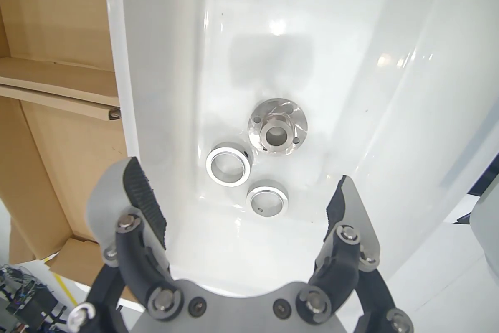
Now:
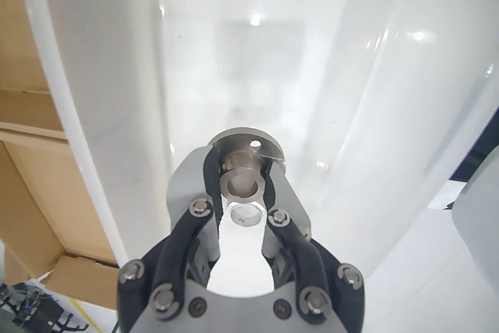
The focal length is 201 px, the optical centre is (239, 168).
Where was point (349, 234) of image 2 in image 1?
hidden
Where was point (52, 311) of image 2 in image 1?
[46, 302]
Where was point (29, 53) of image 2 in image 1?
[65, 23]
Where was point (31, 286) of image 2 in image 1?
[28, 275]
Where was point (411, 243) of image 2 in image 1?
[416, 258]
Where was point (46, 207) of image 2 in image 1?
[60, 186]
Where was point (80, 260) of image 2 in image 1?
[88, 244]
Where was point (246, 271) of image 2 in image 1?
[257, 266]
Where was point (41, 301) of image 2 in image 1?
[36, 290]
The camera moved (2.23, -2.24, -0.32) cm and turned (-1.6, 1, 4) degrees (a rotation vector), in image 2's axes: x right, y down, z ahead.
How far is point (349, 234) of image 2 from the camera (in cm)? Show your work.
In image 1: hidden, so can't triangulate
Depth ≈ 24.0 cm
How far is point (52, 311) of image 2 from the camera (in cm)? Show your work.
In image 1: (46, 302)
Lens distortion: too large to triangulate
Depth ≈ 239.6 cm
